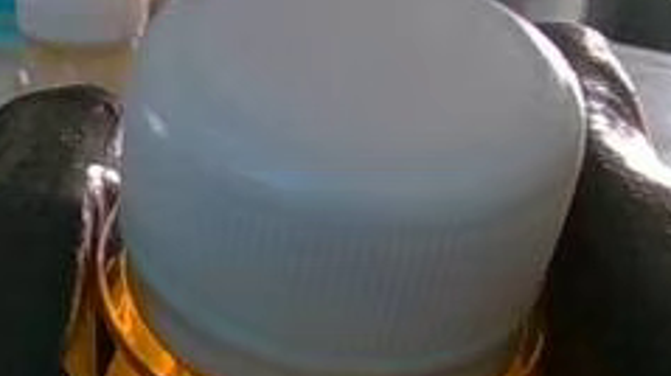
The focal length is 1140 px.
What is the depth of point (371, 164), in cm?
6.2
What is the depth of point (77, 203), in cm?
7.3
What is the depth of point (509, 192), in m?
0.064
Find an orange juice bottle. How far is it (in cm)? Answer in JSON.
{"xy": [352, 136], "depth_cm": 6.4}
